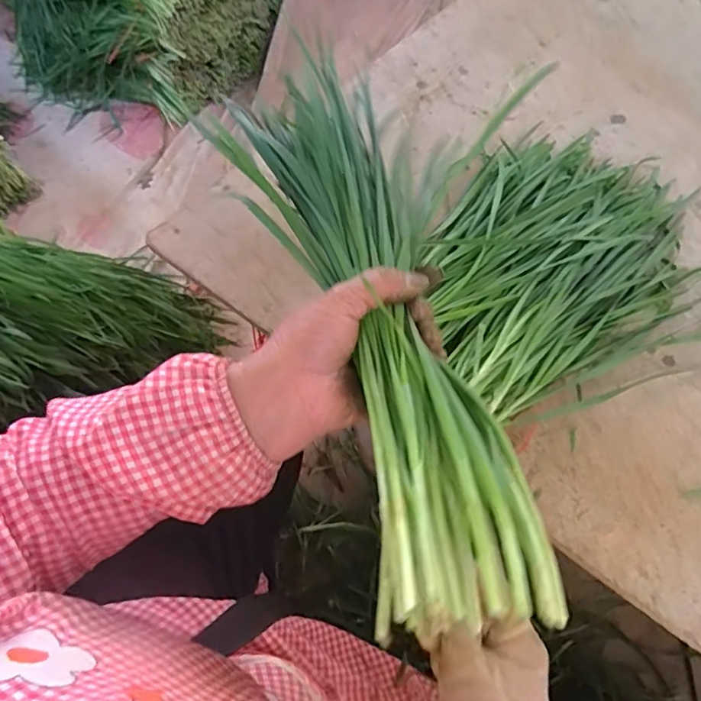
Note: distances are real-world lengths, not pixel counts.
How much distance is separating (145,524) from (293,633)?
0.206m

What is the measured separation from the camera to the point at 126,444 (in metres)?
0.264

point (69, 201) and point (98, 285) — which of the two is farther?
point (69, 201)

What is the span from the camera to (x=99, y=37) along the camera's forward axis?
44.49 inches

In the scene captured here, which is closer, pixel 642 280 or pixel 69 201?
pixel 642 280

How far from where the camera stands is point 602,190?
1.835ft

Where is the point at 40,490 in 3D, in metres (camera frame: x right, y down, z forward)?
(-0.156, 0.071, 0.265)

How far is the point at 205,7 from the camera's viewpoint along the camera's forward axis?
1.056 meters

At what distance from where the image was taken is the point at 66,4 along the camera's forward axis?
3.698ft

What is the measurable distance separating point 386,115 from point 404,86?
0.193 feet

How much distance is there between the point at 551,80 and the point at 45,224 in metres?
0.971

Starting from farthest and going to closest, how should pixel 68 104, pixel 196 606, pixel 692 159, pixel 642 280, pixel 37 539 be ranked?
pixel 68 104 > pixel 692 159 > pixel 642 280 > pixel 196 606 > pixel 37 539

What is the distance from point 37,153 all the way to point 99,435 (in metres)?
1.155

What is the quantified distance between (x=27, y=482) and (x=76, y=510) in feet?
0.091

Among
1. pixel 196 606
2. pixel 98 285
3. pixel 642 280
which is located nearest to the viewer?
pixel 196 606

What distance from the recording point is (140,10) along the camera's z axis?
3.461 ft

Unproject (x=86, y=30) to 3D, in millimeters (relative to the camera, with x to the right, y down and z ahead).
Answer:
(-564, -683, 1124)

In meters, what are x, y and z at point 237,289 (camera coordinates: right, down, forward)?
(-0.116, -0.063, 0.542)

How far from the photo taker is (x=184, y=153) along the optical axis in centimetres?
114.8

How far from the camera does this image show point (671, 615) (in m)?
0.397

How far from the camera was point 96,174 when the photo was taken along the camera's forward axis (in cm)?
114.4

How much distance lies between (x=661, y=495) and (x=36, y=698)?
44.9 centimetres
